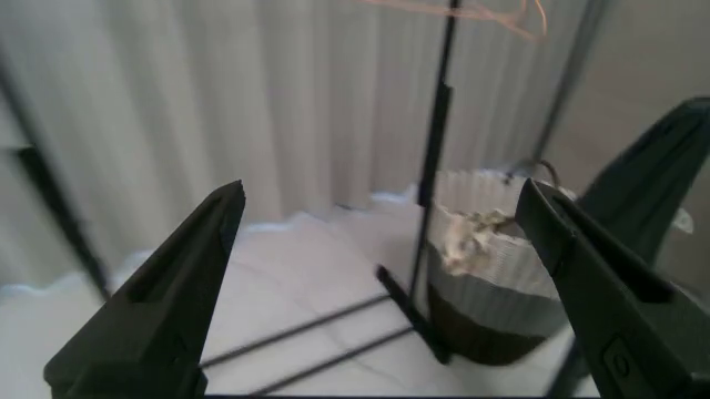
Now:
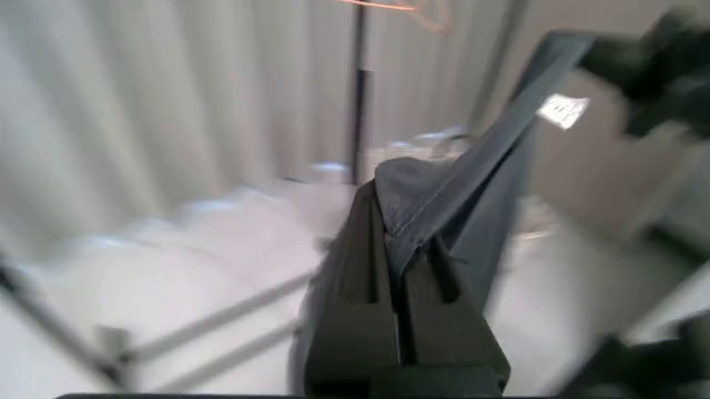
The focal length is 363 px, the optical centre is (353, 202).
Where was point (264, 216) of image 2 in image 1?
[320, 241]
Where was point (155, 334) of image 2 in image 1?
[211, 350]
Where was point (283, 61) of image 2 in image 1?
[350, 88]
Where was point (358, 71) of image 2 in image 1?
[442, 85]
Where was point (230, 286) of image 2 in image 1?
[286, 307]
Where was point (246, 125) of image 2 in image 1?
[310, 150]
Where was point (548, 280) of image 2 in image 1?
hidden
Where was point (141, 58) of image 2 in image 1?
[223, 81]
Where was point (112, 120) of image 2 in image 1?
[191, 137]
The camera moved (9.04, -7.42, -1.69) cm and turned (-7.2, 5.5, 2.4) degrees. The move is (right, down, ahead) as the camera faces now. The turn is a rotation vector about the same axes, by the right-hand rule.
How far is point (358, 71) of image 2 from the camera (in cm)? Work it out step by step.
Same point in image 1: (442, 85)
Lens distortion: small
Without the rotation = (442, 85) rotated by (7.2, -5.5, -2.4) degrees = (403, 32)
Shift in x = 403 − 358 = 45 px
Pixels from centre = 403 − 353 = 50 px
Depth = (focal length × move right − pixels from centre × move ahead) / shift = (363 × 9.04 − 50 × (-1.69)) / 45 = (3281.52 − (-84.5)) / 45 = 3366.02 / 45 = 74.8 cm
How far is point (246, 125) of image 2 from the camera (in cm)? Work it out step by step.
Same point in image 1: (310, 150)
Lens distortion: small
Without the rotation = (310, 150) rotated by (7.2, -5.5, -2.4) degrees = (269, 104)
Shift in x = 269 − 246 = 23 px
Pixels from centre = 269 − 353 = -84 px
Depth = (focal length × move right − pixels from centre × move ahead) / shift = (363 × 9.04 − (-84) × (-1.69)) / 23 = (3281.52 − 141.96) / 23 = 3139.56 / 23 = 136.5 cm
